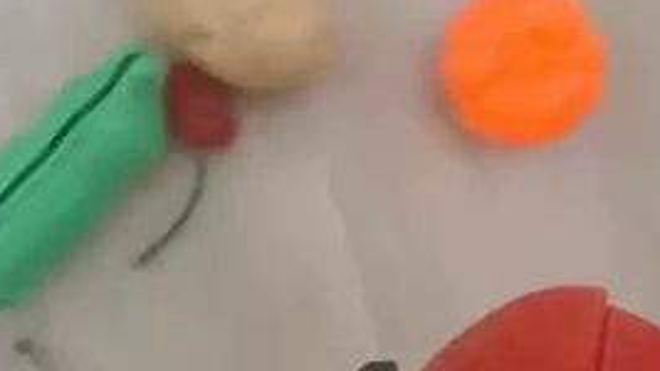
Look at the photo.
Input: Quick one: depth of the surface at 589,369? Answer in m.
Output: 0.078 meters
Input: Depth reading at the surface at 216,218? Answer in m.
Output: 0.268 meters
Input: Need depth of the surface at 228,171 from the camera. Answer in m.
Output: 0.270 meters
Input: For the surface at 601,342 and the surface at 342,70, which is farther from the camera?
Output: the surface at 342,70
